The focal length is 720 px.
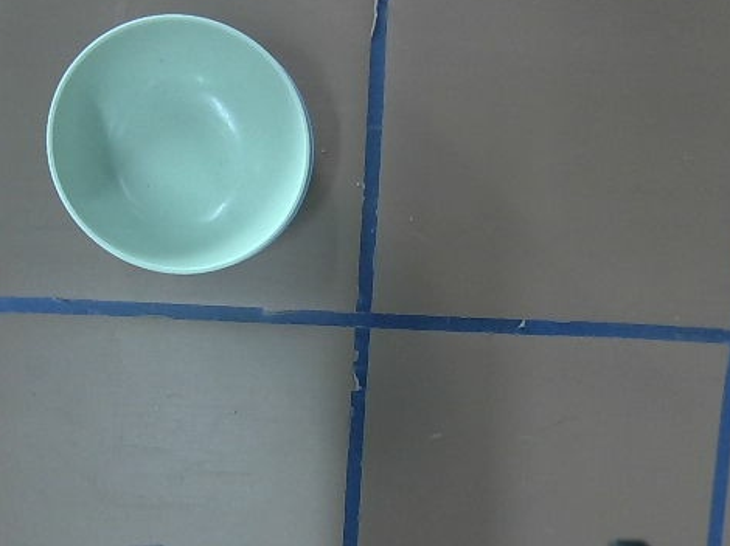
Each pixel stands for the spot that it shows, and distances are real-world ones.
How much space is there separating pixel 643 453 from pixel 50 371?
1.279 ft

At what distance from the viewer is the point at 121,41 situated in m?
0.38

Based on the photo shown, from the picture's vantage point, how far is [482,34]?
45.8 cm

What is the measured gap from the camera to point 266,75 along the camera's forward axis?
403mm

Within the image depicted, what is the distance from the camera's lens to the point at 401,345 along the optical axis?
46.5 centimetres

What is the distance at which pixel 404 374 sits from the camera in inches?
18.36

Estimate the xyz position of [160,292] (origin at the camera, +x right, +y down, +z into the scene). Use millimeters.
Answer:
(-131, 12, 456)

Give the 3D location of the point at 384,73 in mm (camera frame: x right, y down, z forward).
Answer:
(12, -124, 456)

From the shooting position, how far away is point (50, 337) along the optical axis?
0.45 m

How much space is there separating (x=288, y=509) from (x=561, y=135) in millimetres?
298

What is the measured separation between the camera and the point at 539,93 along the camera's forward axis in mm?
462

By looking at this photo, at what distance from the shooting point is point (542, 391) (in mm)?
472

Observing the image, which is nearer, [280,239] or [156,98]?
[156,98]

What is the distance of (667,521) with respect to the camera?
18.91 inches

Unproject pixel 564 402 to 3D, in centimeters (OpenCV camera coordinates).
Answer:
(12.9, 8.4, 47.3)

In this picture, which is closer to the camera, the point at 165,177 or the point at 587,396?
the point at 165,177

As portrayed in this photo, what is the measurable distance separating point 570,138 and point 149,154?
0.858 feet

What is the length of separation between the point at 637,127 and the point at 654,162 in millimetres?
24

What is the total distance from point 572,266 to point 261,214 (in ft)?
0.66

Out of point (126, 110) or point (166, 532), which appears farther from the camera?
point (166, 532)

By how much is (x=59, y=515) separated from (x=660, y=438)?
398 mm
